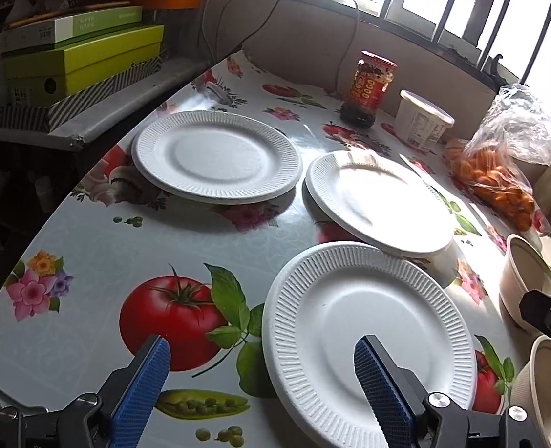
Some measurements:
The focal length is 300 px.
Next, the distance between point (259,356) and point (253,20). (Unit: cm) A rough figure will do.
71 cm

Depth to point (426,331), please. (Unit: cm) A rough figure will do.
Point (426,331) sits about 21 cm away.

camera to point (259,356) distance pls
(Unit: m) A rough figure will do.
Point (259,356) sits about 0.17 m away.

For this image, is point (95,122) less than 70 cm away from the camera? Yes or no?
Yes

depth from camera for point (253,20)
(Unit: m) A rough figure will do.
0.59 m, roughly.

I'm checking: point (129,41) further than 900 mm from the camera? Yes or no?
No

